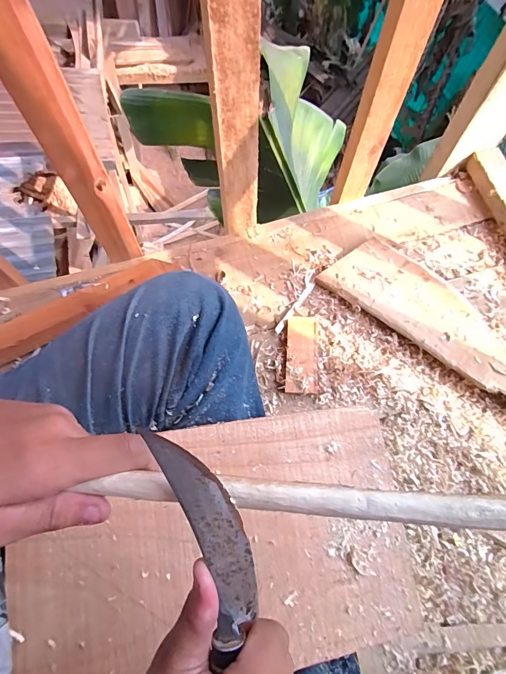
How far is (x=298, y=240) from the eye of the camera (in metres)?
0.65

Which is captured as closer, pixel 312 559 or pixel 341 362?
pixel 312 559

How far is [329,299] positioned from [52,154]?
421 millimetres

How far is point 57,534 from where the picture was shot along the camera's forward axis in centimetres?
29.3

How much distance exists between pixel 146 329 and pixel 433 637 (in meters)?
0.47

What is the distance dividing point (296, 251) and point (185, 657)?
562 millimetres

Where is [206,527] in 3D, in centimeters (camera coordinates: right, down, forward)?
(-2.2, 8.9, 17.7)

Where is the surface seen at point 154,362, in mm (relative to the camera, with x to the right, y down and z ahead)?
(-87, 22, 336)

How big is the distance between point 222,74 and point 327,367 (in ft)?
1.29

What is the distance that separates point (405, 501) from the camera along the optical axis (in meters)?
0.16

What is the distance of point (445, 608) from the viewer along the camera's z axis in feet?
1.48

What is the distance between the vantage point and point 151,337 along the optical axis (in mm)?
338

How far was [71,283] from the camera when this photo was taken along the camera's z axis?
62.2 centimetres

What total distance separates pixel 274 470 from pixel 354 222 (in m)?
0.48

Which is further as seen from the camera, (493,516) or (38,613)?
(38,613)

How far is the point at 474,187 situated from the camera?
666 mm

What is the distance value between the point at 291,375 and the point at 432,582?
30.7 centimetres

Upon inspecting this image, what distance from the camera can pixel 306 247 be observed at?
2.110ft

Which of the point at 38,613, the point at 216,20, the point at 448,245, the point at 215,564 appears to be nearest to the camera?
the point at 215,564

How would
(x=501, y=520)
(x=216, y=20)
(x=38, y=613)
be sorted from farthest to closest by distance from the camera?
(x=216, y=20) → (x=38, y=613) → (x=501, y=520)

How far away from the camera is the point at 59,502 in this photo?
18.5 cm

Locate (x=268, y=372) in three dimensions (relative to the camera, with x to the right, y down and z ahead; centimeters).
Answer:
(2.3, 5.3, 56.8)

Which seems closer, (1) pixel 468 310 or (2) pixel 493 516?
(2) pixel 493 516
